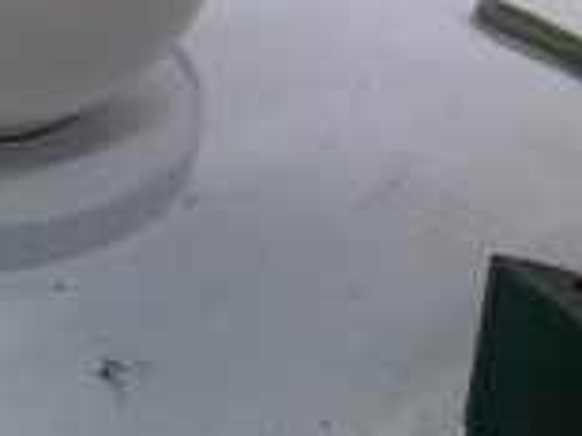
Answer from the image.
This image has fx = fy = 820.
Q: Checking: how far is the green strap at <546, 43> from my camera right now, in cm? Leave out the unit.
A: 40.8
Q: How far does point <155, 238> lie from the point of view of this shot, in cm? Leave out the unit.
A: 22.9
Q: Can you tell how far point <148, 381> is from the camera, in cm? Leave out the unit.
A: 18.7
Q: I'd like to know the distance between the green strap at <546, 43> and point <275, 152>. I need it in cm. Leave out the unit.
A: 18.0
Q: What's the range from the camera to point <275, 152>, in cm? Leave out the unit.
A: 28.4
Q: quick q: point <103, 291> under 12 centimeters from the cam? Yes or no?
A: No.
